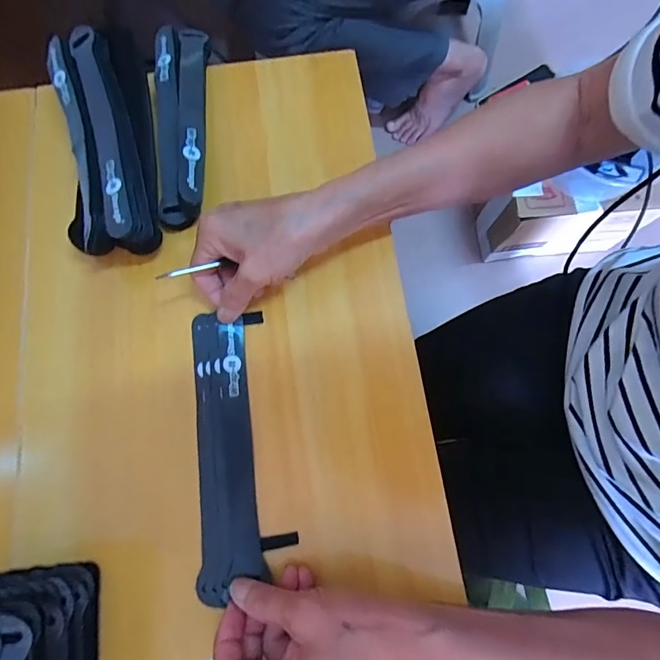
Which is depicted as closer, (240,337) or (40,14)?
(240,337)

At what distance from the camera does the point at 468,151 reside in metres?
0.287

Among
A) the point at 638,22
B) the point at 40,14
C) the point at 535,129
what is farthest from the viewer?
the point at 638,22

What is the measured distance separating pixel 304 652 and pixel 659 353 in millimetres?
310

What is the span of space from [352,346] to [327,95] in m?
0.241

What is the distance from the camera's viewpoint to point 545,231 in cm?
79.1

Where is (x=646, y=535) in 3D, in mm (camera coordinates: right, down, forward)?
(259, 168, 339)

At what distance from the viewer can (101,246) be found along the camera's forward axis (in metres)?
0.327

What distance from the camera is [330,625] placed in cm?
22.6

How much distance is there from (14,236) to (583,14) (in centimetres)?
156.8

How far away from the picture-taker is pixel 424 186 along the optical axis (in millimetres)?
289

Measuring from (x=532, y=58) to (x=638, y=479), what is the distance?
1.400 meters

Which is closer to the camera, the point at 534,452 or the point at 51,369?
the point at 51,369

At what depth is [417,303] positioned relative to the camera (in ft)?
2.932

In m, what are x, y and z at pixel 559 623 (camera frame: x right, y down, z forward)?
(0.135, 0.173, 0.244)

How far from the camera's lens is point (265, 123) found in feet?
1.290

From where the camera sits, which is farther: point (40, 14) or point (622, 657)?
point (40, 14)

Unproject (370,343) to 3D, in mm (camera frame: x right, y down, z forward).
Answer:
(32, 10, 323)

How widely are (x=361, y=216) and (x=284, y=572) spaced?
240 mm

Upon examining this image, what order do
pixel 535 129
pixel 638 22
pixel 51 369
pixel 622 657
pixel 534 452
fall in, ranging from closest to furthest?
pixel 622 657
pixel 535 129
pixel 51 369
pixel 534 452
pixel 638 22

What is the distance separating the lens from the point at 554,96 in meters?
0.291

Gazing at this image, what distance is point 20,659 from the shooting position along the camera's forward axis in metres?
0.204

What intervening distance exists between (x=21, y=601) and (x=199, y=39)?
44.5cm
